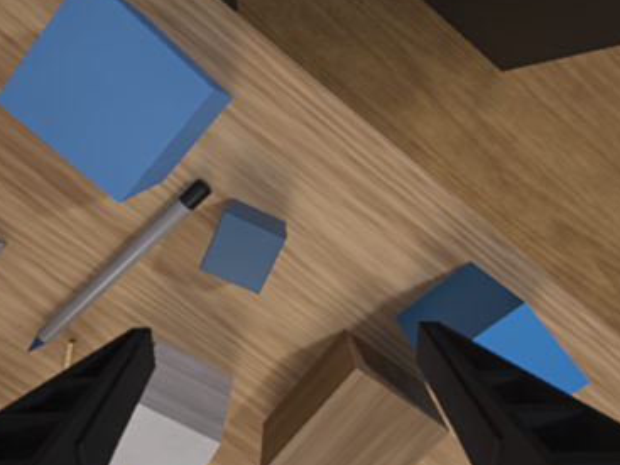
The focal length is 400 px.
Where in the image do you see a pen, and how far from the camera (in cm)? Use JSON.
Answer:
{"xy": [122, 262], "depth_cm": 19.1}

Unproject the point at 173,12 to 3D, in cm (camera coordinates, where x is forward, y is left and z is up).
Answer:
(17.1, 6.3, 10.0)

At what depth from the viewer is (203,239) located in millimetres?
201

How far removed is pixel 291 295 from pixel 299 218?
4.2 centimetres

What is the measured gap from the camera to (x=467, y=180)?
91.1 centimetres

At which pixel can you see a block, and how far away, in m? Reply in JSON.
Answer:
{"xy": [245, 246], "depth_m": 0.172}

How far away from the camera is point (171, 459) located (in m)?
0.179

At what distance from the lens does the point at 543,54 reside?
70.1 cm

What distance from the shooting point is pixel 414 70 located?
838 mm

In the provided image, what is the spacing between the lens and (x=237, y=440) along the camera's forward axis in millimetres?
236

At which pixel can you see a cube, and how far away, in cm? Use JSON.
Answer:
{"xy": [171, 430], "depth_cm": 17.5}

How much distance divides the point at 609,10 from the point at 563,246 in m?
0.579

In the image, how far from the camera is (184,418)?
0.179 m

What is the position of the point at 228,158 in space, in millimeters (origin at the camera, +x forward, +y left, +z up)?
(190, 41, 37)

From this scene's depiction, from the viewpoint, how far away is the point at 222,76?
18.0 centimetres
